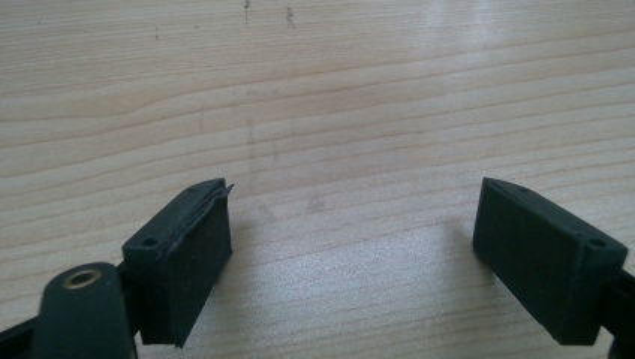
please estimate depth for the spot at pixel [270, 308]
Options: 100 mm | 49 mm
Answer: 100 mm
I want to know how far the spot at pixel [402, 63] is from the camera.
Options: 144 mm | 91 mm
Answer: 144 mm
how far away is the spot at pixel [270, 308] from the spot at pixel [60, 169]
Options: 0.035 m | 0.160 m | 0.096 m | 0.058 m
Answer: 0.096 m
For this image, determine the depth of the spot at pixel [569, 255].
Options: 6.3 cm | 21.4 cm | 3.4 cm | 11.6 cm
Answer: 6.3 cm
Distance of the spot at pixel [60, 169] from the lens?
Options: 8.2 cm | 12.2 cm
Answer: 12.2 cm
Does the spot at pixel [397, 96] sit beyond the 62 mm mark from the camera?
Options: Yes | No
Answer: Yes
